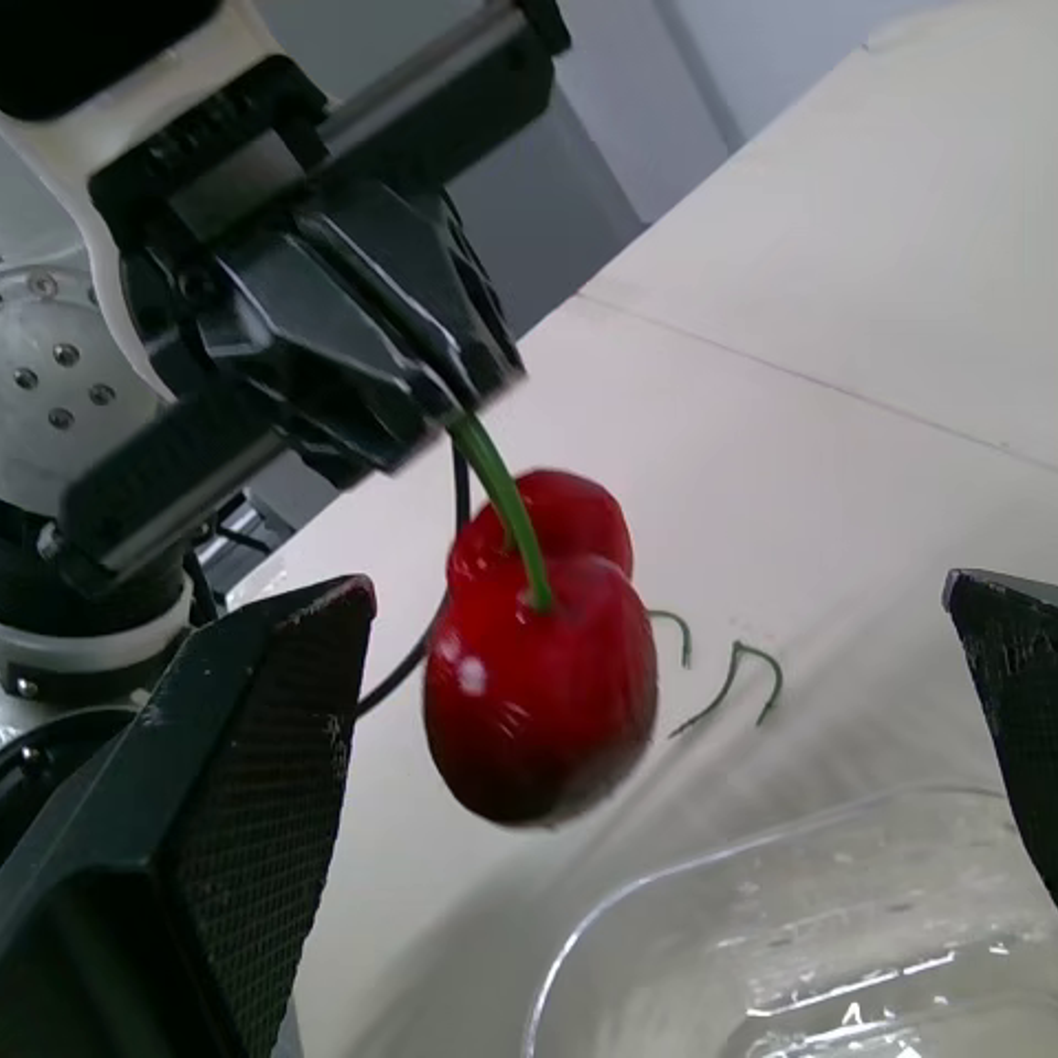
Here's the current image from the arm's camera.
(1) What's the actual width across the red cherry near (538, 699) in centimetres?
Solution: 2.8 cm
